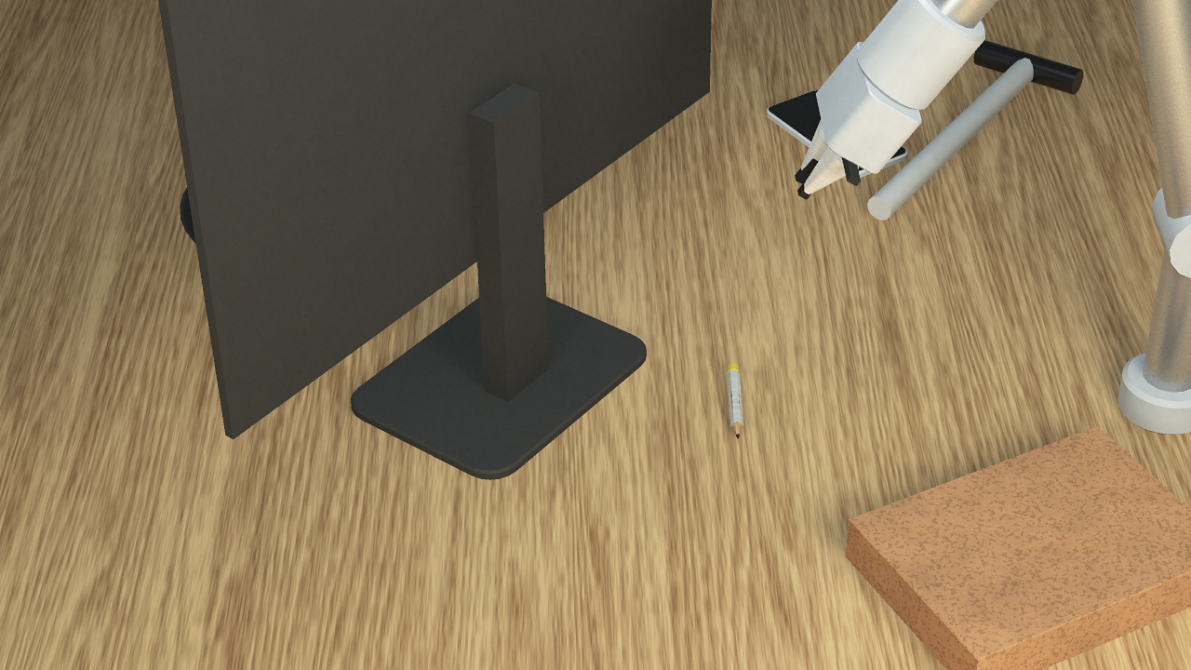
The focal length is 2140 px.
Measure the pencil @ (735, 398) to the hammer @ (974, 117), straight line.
They're about 49 cm apart.

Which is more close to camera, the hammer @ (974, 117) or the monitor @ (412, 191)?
The monitor is closer.

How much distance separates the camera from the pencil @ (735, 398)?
I'd estimate 178 cm.

